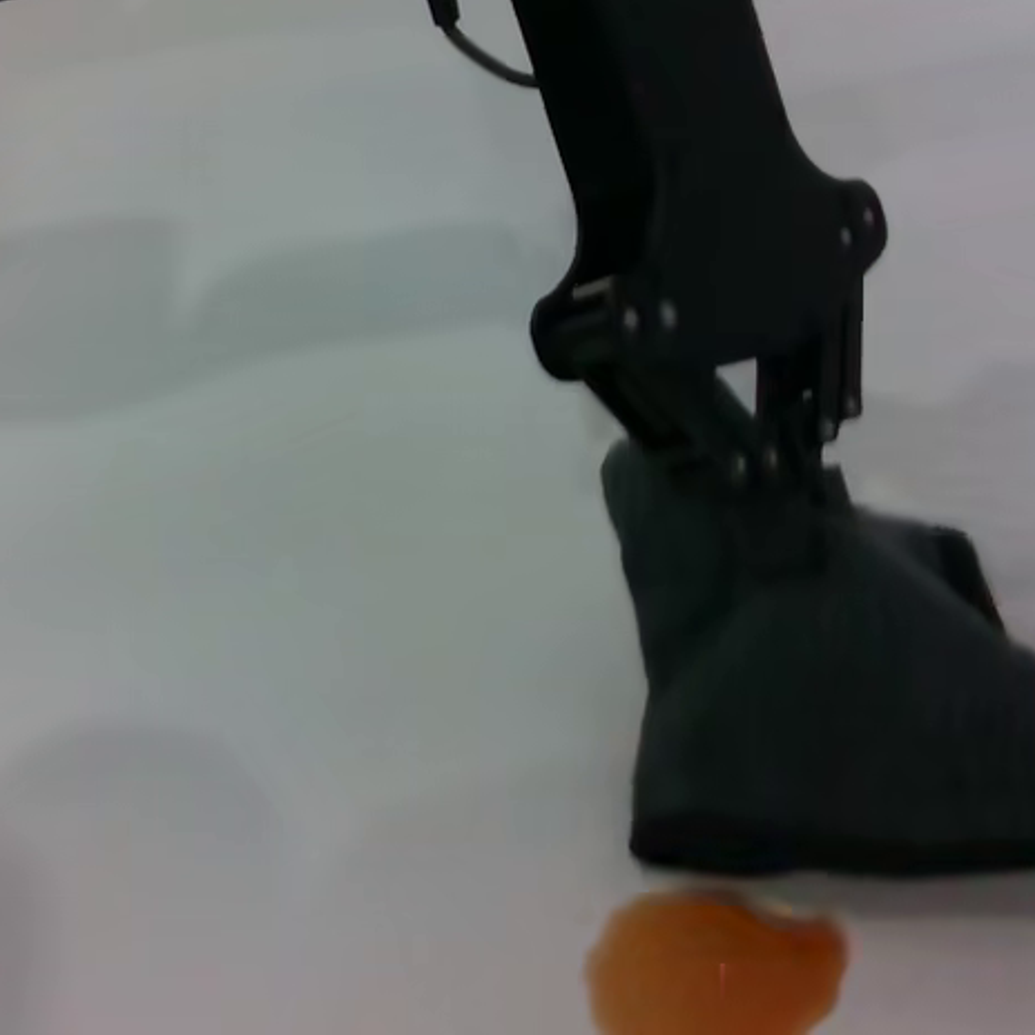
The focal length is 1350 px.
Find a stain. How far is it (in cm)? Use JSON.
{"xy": [719, 971], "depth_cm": 29.1}
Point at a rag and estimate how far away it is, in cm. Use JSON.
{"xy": [833, 703], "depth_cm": 29.0}
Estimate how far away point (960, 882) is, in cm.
30.1
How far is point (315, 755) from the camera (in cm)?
33.9
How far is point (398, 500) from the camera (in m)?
0.401
